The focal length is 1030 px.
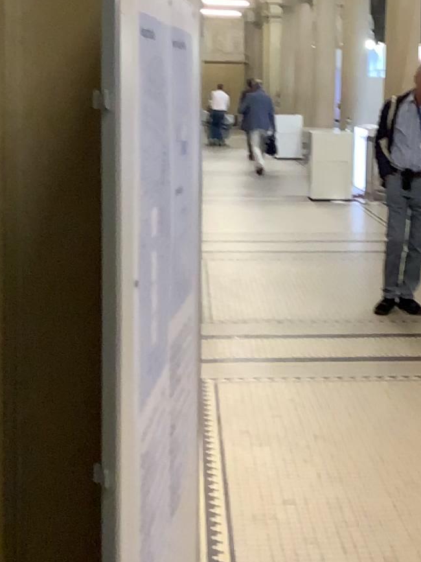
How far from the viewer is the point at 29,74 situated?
2.02 metres

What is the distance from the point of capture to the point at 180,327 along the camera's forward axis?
2.49 meters

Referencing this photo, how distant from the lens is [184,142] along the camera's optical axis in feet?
7.74

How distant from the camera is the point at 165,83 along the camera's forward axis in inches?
84.6

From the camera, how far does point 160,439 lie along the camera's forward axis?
7.54 feet

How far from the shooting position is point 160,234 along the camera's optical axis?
7.39 ft

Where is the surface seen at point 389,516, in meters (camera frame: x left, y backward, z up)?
(-0.69, -4.05, -0.91)

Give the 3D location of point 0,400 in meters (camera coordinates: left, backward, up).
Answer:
(0.39, -2.04, -0.22)

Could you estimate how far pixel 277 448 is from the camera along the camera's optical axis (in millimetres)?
4767

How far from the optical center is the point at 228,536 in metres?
3.91

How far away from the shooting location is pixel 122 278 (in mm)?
1815
